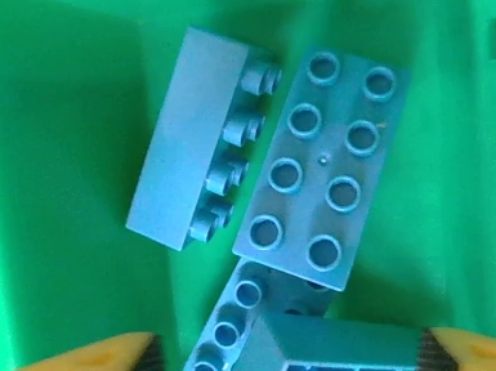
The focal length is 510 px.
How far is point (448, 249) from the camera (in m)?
0.161
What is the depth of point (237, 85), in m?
0.139
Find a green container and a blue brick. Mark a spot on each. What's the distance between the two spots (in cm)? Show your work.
Green container: pixel (52, 101), depth ≈ 12.8 cm
Blue brick: pixel (209, 116), depth ≈ 14.1 cm
Difference across the image ≈ 3.8 cm
Depth difference = 14.1 - 12.8 = 1.3 cm
Distance = √(difference across the image² + depth difference²) = √(3.8² + 1.3²) = 4.0 cm
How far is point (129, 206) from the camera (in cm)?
15.9
